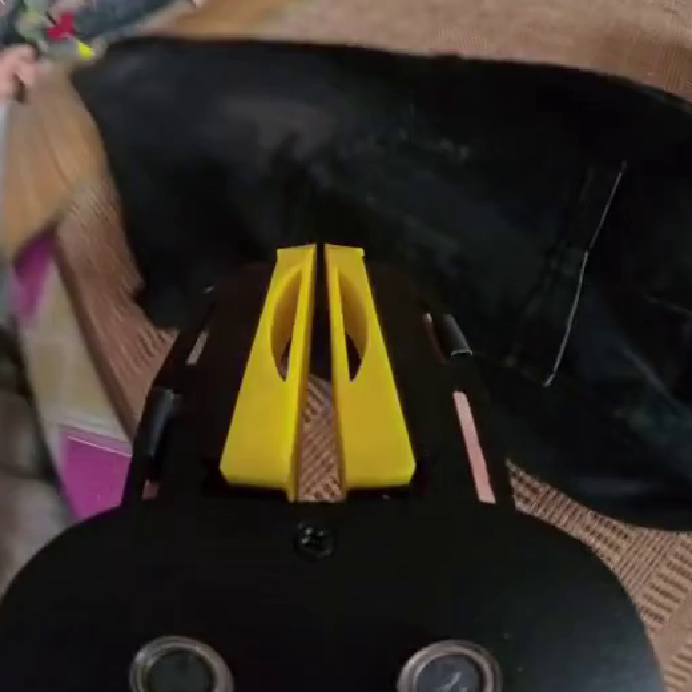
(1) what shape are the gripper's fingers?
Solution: long wedges that taper toward the tips
(2) Determine the distance from the point near (431,198) to the point at (510,177). Measure in centimetres. Just the number.
Solution: 9.6
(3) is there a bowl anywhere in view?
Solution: no, there isn't
(4) Between the point at (317,33) and the point near (431,198), which is at greater depth?
Solution: point at (317,33)
(5) Is the distance from the camera to the point at (127,192) greater than the distance to the point at (594,290)? Reply YES or NO.
Solution: YES
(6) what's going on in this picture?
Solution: a black gripper with yellow fingers is held over a piece of dark fabric, maybe clothing, lying on a brown textured surface.
